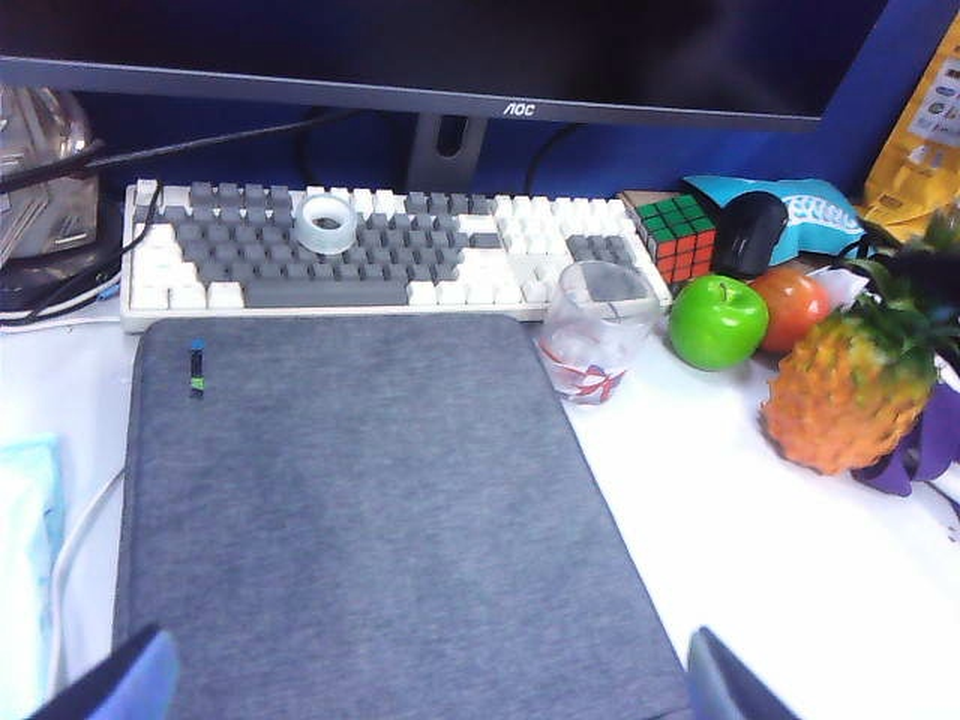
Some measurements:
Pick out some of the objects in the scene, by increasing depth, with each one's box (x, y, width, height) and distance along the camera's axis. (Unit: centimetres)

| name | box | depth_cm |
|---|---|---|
| blue face mask | [0, 436, 64, 284] | 32.3 |
| gray desk mat | [114, 316, 578, 404] | 38.8 |
| clear plastic cup | [537, 261, 125, 143] | 47.6 |
| orange pineapple | [762, 261, 198, 213] | 49.0 |
| white and gray keyboard | [122, 182, 550, 150] | 49.6 |
| black computer monitor | [0, 0, 885, 190] | 53.1 |
| white tape roll | [292, 194, 65, 61] | 53.8 |
| green apple | [669, 274, 99, 96] | 56.9 |
| red apple | [752, 266, 78, 88] | 60.2 |
| rubik's cube | [636, 195, 80, 89] | 62.5 |
| black computer mouse | [712, 190, 77, 89] | 65.9 |
| yellow package | [860, 15, 100, 225] | 78.7 |

